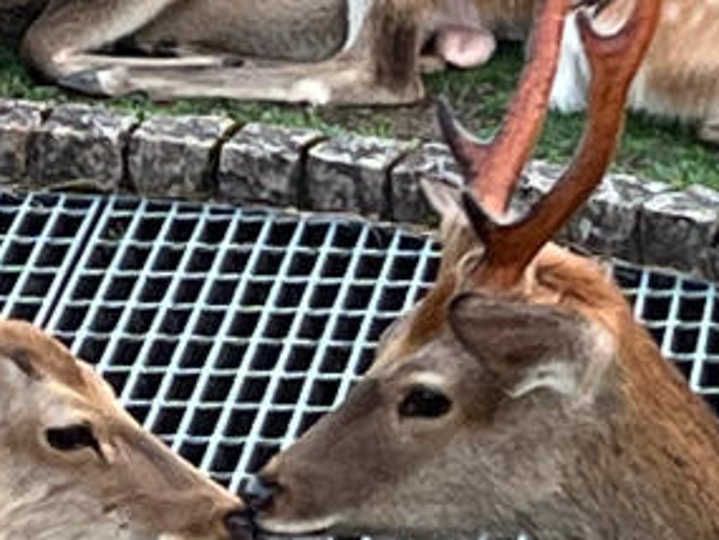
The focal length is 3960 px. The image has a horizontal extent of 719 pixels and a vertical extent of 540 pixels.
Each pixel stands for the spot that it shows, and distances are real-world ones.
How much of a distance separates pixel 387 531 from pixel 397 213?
2.29 meters

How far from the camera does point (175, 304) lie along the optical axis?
645 centimetres

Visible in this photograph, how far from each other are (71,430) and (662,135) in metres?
2.77

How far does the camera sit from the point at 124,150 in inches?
271

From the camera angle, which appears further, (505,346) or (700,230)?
(700,230)

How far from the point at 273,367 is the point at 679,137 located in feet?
3.48

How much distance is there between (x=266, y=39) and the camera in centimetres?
748

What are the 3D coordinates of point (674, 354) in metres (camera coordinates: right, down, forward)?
(0.49, 0.13, 6.18)

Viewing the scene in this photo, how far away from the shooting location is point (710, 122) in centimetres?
689

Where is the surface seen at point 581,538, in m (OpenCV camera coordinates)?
(0.25, 0.30, 4.40)

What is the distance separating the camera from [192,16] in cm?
746

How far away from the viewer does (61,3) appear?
7421mm

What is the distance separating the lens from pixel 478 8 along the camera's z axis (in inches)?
288

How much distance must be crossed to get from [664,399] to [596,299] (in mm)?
136

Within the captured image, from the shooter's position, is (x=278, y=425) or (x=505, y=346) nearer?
(x=505, y=346)

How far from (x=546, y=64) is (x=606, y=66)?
0.47ft

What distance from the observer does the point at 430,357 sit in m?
4.39

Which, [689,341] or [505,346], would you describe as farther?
[689,341]

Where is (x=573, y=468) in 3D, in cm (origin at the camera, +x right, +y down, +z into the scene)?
(24, 22, 437)

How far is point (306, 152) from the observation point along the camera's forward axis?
6.79 meters

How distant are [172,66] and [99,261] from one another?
730 mm
